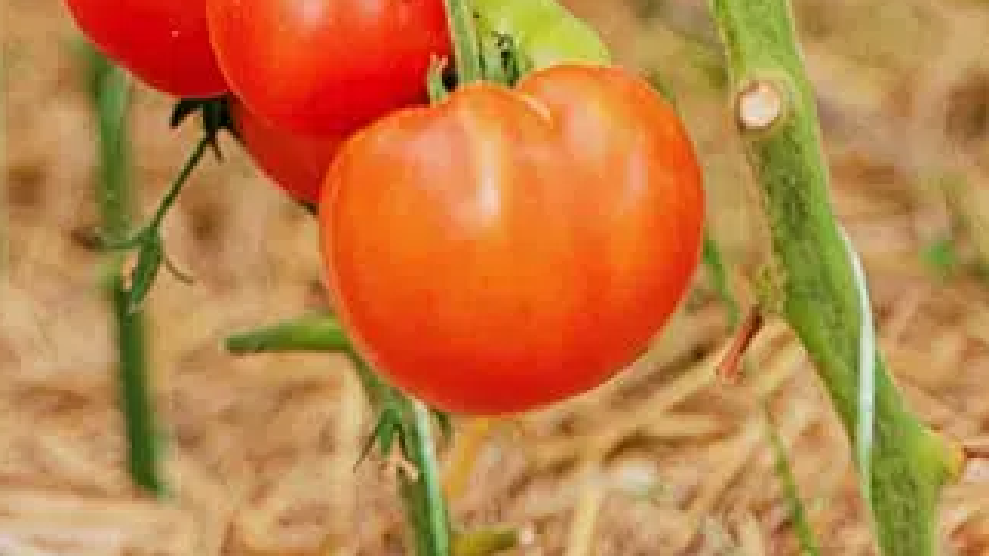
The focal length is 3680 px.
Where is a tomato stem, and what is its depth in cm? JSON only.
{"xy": [118, 284], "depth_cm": 115.2}
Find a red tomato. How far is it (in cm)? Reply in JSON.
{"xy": [514, 238], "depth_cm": 83.5}
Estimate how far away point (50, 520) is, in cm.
125.3
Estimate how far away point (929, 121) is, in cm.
151.3
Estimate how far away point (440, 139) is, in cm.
84.3
